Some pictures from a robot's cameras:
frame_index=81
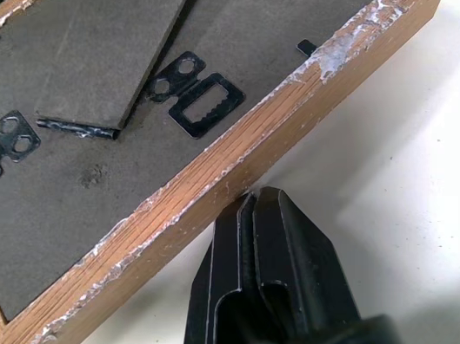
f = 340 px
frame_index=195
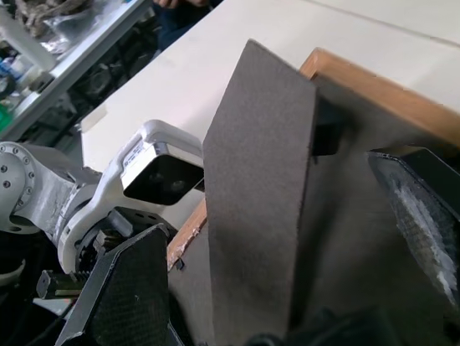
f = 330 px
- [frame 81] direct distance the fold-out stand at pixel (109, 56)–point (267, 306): 10 cm.
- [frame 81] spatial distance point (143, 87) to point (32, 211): 5 cm.
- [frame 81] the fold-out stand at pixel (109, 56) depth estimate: 12 cm.
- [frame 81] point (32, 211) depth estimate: 10 cm.
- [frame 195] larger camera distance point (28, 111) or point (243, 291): Point (28, 111).
